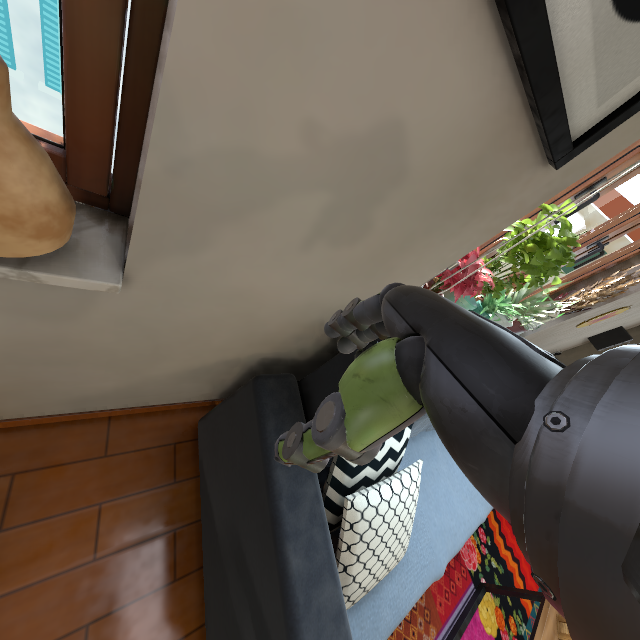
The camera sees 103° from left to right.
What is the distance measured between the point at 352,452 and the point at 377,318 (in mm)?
77

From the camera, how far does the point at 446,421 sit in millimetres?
66

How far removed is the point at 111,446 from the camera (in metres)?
0.95

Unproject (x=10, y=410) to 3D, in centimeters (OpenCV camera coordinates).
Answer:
(-90.5, 26.5, 73.7)

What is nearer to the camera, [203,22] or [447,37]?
[203,22]

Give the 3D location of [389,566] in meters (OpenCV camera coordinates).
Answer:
(0.226, 0.802, 0.820)

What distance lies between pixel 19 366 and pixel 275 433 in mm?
597

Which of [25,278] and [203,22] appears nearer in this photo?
[203,22]

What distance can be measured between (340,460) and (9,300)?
784 millimetres

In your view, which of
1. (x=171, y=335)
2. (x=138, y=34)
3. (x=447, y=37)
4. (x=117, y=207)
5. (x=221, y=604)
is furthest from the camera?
(x=221, y=604)

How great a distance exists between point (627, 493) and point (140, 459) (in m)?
1.31

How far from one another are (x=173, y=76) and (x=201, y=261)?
23.9 centimetres

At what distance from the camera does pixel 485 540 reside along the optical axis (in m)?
1.99

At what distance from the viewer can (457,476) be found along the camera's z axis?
1421 millimetres

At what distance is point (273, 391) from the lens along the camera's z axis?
772mm

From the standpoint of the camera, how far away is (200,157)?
284 mm

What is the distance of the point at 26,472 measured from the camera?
31.61 inches

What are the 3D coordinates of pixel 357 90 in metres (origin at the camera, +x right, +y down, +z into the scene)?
(0.040, -0.242, 0.266)

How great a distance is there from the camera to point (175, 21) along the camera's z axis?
197mm

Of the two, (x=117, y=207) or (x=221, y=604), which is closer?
(x=117, y=207)

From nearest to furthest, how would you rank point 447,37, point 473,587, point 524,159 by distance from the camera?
point 447,37, point 524,159, point 473,587

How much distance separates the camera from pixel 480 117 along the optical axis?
325 millimetres

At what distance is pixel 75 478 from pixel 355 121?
1295mm
